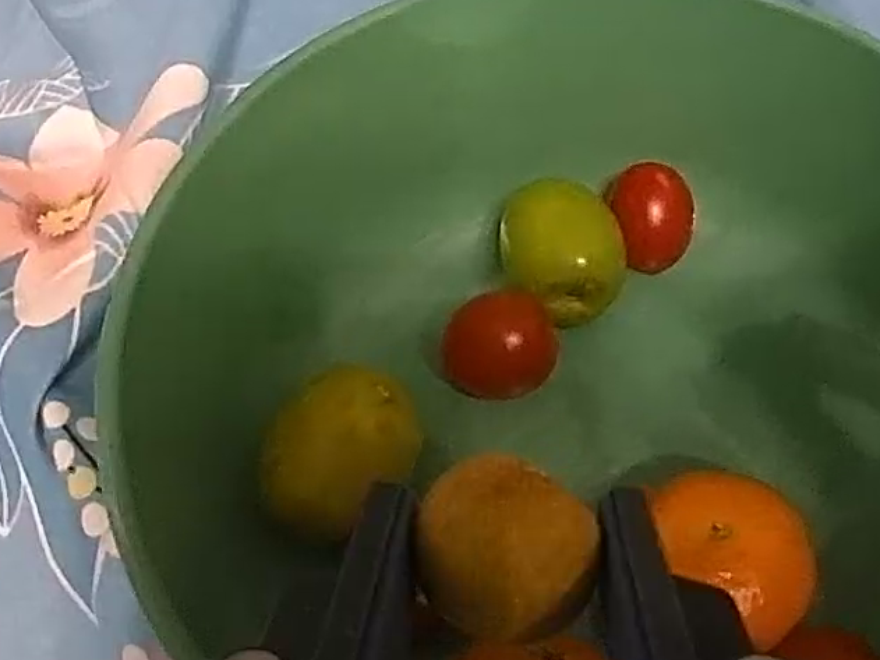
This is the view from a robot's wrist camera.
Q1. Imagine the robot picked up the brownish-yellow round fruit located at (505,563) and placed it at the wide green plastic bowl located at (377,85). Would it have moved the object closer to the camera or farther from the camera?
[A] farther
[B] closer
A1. A

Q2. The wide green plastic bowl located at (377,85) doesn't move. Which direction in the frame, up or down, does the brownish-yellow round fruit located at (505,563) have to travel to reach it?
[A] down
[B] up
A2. B

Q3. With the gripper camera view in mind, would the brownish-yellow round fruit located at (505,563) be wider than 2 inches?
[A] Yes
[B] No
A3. B

